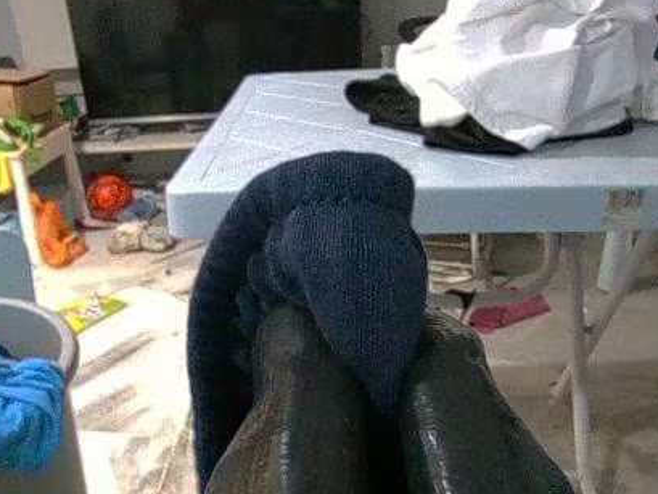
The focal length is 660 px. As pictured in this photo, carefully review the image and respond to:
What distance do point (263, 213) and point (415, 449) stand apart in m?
0.039

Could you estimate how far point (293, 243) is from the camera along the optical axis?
3.16 inches

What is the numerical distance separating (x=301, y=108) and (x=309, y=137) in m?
0.186

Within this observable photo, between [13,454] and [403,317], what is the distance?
1.622ft

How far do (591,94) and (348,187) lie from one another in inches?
22.72

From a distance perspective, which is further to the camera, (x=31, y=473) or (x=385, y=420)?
(x=31, y=473)

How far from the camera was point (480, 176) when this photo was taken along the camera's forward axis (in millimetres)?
545

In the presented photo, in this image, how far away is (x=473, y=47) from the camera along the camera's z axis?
64.1 centimetres

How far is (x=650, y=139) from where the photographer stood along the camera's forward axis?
25.15 inches

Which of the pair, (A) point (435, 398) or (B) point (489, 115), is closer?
(A) point (435, 398)

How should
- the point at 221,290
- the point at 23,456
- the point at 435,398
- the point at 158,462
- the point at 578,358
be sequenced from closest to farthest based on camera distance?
the point at 435,398
the point at 221,290
the point at 23,456
the point at 578,358
the point at 158,462

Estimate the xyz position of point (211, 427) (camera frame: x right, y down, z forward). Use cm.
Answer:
(-2.1, 3.3, 11.6)

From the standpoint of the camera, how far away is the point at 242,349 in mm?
108

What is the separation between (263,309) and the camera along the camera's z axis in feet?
0.317

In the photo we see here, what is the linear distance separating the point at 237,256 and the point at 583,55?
1.892 feet

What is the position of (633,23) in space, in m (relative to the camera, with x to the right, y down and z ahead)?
(0.275, -0.202, 0.604)

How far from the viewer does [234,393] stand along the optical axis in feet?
0.366

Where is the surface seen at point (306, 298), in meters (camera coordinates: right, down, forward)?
(-0.003, 0.007, 0.081)

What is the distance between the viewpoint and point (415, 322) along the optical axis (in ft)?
0.251

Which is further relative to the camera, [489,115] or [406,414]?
[489,115]

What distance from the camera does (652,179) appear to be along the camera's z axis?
0.528 metres

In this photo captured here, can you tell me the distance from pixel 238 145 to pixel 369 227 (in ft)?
2.060

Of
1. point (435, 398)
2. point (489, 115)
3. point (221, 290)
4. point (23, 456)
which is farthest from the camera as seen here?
point (489, 115)
